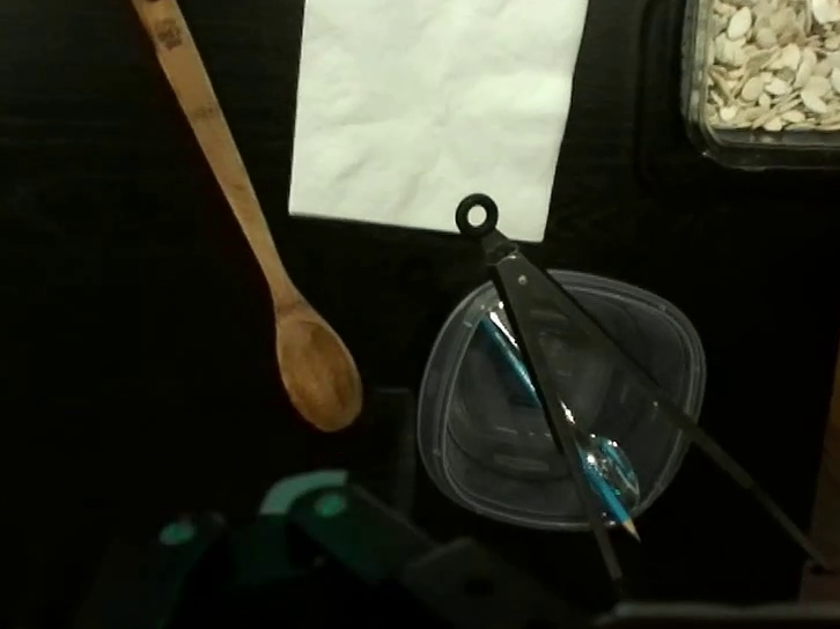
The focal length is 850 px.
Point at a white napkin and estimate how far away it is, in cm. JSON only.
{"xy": [437, 79], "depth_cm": 51.9}
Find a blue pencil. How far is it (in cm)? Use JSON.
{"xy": [606, 495], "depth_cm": 52.3}
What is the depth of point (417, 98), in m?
0.519
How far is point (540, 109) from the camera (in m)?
0.535
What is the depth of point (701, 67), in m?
0.518
